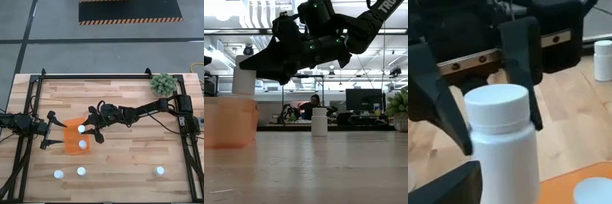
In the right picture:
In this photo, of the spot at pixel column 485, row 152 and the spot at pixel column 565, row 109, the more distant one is the spot at pixel column 565, row 109.
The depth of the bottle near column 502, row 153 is 16.2 cm.
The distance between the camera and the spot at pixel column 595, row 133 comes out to 41.9 cm.
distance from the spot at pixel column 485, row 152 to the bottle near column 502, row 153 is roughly 0.9 cm
